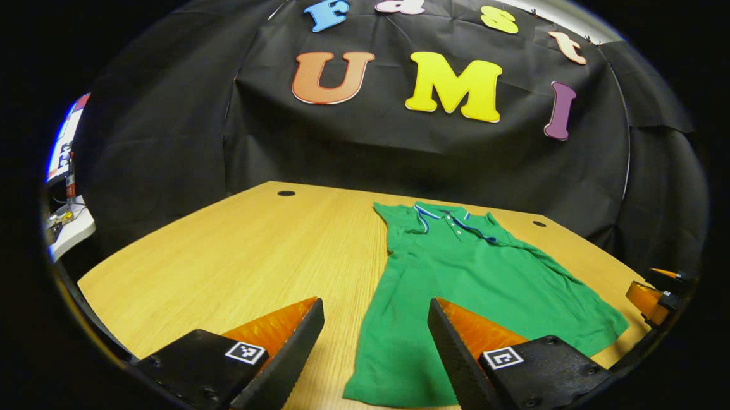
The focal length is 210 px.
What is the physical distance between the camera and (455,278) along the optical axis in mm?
245

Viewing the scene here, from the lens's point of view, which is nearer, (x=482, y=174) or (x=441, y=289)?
(x=441, y=289)

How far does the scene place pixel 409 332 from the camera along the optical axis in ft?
0.533

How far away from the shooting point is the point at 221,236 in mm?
291

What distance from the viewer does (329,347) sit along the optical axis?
5.60 inches

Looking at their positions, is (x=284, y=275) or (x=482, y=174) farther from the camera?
(x=482, y=174)

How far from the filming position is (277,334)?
0.081 m

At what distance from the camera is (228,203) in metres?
0.439

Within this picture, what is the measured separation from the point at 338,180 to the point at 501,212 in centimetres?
59.1

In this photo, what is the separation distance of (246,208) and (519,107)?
94.9 cm

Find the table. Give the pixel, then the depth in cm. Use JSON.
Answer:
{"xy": [237, 260], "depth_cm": 24.2}

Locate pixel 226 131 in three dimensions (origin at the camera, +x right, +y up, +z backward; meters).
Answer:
(-0.599, 0.356, -0.671)

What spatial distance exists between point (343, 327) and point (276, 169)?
704 mm

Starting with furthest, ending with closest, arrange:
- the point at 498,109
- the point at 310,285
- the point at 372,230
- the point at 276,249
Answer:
the point at 498,109
the point at 372,230
the point at 276,249
the point at 310,285

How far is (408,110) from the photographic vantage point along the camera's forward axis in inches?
23.51

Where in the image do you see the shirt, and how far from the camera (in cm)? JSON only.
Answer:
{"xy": [471, 280], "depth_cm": 23.9}

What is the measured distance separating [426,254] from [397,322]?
15.3 centimetres

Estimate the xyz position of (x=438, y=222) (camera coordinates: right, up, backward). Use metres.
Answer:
(0.172, -0.047, -0.450)

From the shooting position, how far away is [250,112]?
0.641 meters
